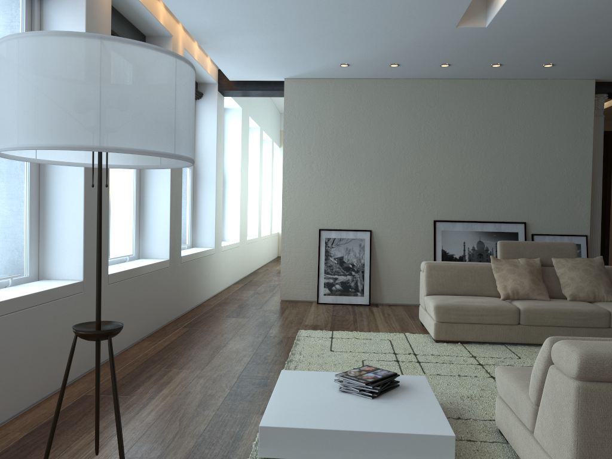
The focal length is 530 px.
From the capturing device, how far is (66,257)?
3.73 metres

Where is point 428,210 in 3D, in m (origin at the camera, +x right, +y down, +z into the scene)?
(1.62, -0.25, 7.01)

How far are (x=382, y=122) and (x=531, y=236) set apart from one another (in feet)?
8.07

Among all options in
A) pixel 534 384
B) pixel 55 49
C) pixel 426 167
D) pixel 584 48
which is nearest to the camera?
pixel 55 49

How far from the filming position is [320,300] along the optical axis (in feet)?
22.9

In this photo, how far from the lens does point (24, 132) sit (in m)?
1.67

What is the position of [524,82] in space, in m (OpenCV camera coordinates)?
(2.84, -1.91, 6.88)

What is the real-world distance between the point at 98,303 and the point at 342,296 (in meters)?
5.14

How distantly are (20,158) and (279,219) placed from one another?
1262 centimetres

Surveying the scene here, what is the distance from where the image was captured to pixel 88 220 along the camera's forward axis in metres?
3.78

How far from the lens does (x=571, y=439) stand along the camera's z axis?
1.93 metres

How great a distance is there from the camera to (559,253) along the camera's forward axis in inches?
215

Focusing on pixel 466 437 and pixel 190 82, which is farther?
pixel 466 437

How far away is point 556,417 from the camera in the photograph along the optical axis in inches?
81.1

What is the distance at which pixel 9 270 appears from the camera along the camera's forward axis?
11.2ft

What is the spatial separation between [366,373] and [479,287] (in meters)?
2.69

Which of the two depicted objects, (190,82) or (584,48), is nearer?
(190,82)

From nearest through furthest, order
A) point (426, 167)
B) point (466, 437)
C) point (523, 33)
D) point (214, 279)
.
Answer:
point (466, 437) < point (523, 33) < point (426, 167) < point (214, 279)

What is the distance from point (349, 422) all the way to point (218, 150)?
5644mm

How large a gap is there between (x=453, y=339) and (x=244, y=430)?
2.60 meters

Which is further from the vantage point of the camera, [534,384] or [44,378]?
[44,378]

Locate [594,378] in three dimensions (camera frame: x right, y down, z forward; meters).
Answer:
(1.04, 0.54, 1.90)

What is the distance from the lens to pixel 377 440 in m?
2.43
